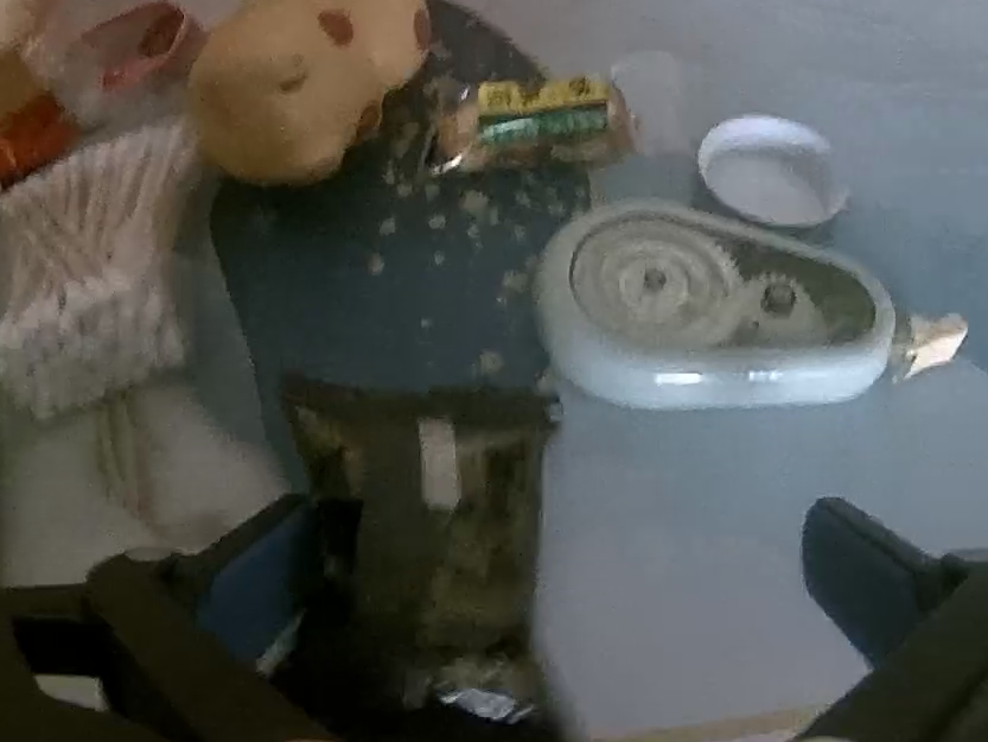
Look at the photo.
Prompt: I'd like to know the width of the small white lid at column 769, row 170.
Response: 3.9 cm or so.

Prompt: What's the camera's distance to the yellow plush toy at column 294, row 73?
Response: Roughly 19.2 cm from the viewpoint.

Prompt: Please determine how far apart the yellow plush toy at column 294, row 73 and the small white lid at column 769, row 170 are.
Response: About 12.2 cm.

